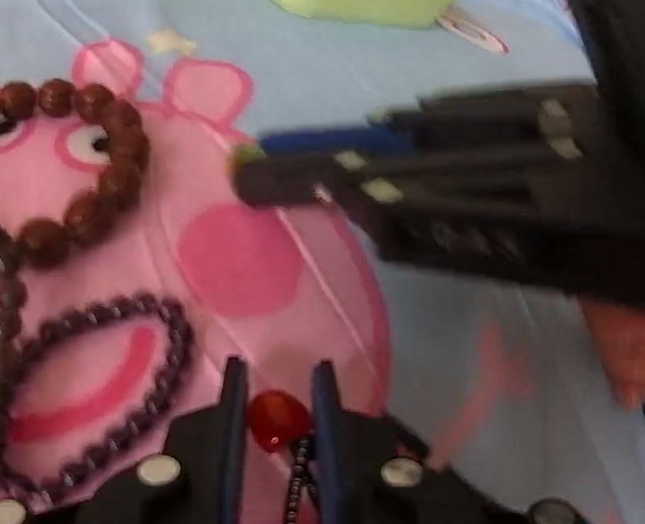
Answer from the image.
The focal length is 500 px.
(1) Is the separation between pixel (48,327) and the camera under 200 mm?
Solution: yes
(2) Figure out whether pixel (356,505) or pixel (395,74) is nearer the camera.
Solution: pixel (356,505)
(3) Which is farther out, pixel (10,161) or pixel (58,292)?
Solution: pixel (10,161)
